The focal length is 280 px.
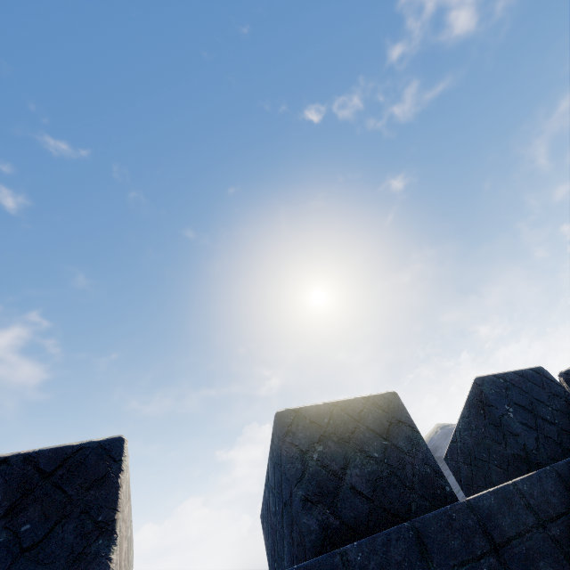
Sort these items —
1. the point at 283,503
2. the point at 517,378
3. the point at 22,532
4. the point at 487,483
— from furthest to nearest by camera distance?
the point at 517,378
the point at 487,483
the point at 283,503
the point at 22,532

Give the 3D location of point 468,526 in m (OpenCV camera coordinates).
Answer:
(1.24, 1.64, 1.93)

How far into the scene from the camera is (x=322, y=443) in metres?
2.37

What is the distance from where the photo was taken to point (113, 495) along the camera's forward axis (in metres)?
1.78

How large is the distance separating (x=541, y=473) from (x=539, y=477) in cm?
6

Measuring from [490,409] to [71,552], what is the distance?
154 inches

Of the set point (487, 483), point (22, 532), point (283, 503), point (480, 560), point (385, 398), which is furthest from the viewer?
point (487, 483)

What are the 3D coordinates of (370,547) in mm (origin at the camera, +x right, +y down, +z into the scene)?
(509, 1571, 1707)

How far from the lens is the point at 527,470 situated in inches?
115

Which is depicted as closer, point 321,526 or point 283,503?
point 321,526

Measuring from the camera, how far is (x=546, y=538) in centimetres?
200

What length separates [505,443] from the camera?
3119 mm

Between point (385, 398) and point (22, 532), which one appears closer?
point (22, 532)

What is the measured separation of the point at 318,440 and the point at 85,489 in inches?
64.5

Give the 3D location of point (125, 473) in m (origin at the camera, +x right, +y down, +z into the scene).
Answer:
(-1.09, 1.28, 1.94)

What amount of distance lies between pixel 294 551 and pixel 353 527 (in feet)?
1.59

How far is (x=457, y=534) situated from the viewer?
187cm

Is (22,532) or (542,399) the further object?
(542,399)

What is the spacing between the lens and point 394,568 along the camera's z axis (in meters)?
1.66

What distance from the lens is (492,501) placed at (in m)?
2.09

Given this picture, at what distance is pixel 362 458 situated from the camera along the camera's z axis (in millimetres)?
2363

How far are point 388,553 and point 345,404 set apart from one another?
1.10 m

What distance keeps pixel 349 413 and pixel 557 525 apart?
1.60 metres
